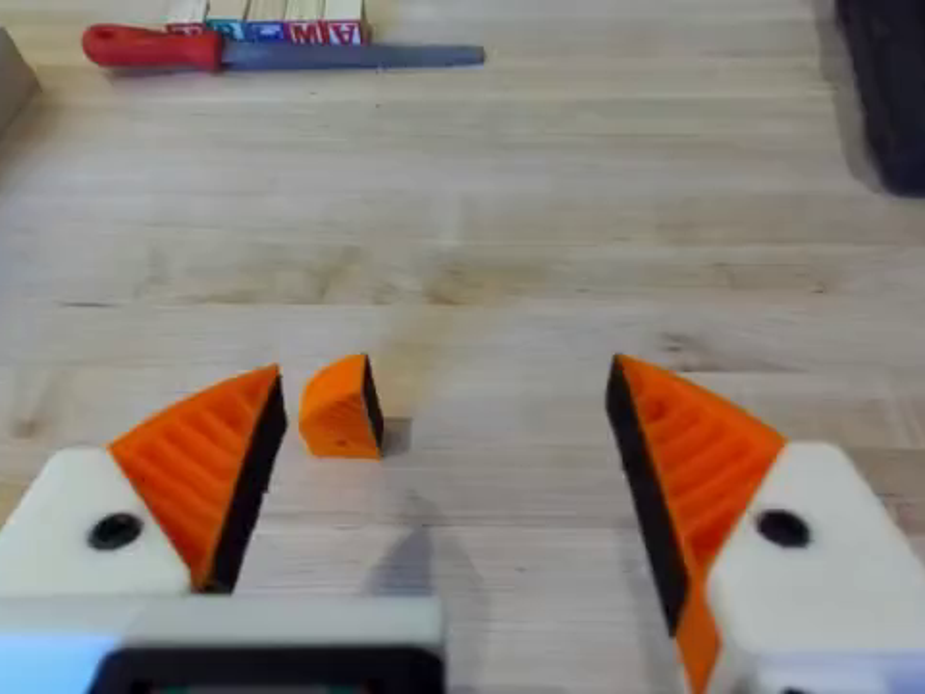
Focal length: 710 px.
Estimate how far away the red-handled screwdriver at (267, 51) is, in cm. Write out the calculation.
Actual span ≈ 30.7 cm
Edges: (83, 45), (484, 59)
Apparent span = √((484 - 83)² + (59 - 45)²) = 401 px
Depth = focal length · actual span / apparent span = 710 · 30.7 / 401 = 54.4 cm
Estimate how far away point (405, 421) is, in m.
0.40
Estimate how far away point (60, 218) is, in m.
0.48
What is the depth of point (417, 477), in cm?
38.3
